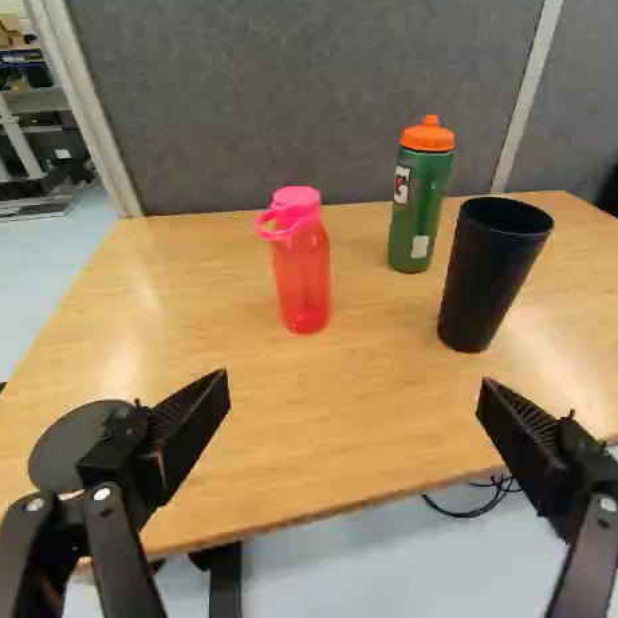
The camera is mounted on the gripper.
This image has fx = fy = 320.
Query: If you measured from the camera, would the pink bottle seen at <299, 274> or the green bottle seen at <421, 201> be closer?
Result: The pink bottle.
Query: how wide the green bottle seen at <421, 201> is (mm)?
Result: 70 millimeters.
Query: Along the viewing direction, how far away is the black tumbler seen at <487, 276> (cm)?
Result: 32.0 centimeters.
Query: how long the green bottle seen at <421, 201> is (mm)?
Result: 219 millimeters.
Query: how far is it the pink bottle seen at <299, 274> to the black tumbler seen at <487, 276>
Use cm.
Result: 20.1 centimeters.
